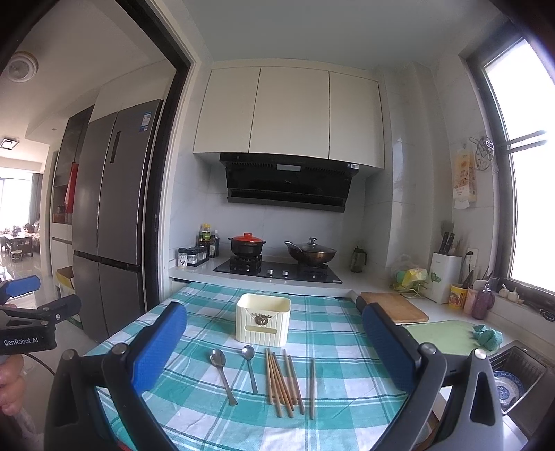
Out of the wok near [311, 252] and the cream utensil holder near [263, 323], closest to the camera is the cream utensil holder.
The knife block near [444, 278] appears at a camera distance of 77cm.
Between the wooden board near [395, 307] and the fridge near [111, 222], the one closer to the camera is the wooden board.
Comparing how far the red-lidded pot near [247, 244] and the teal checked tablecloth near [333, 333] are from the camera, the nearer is the teal checked tablecloth.
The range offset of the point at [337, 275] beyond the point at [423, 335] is 82cm.
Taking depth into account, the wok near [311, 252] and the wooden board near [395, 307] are 60cm apart.
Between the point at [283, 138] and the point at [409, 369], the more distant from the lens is the point at [283, 138].
